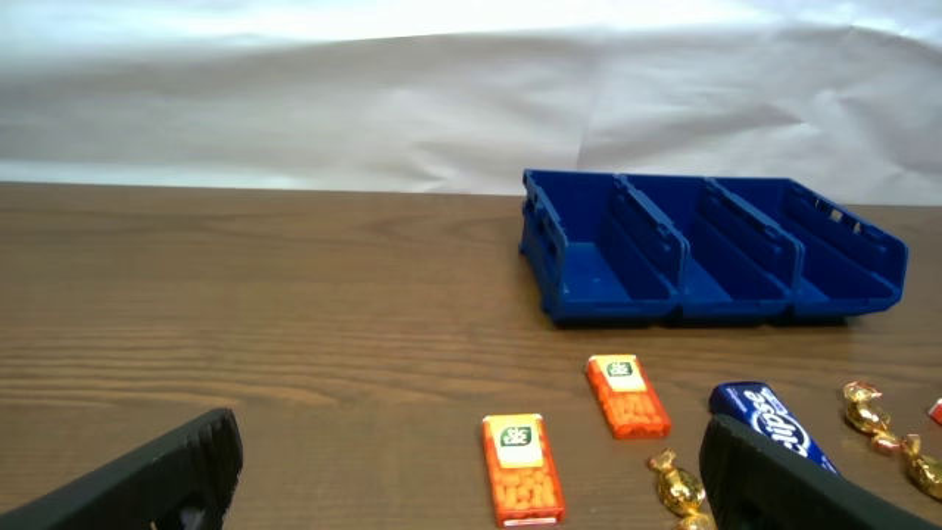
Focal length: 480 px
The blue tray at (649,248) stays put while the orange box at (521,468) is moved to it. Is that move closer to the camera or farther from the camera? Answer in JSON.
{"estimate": "farther"}
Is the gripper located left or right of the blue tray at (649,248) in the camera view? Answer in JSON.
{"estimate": "left"}
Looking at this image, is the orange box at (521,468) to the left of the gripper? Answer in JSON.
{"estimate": false}
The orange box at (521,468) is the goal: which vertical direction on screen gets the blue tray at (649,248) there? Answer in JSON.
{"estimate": "down"}
